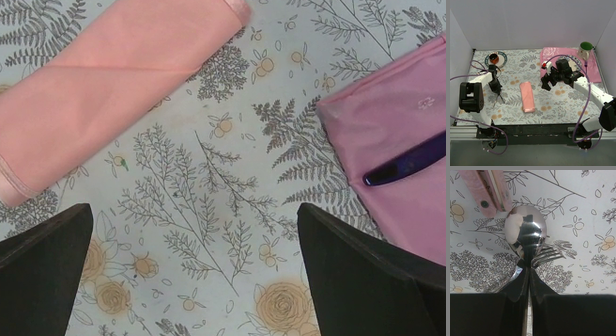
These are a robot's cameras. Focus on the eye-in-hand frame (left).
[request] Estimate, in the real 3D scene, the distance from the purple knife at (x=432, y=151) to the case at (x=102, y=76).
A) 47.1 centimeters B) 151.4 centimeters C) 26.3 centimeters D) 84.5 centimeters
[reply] C
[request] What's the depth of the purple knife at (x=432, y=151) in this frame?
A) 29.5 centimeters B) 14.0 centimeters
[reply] A
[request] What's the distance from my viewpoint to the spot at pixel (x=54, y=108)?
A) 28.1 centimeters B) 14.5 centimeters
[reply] A
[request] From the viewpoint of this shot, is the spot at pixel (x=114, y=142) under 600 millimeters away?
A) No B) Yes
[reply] B
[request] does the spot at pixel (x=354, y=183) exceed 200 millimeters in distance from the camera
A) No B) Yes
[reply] B
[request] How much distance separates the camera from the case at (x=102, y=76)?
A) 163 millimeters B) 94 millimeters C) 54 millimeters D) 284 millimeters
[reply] D
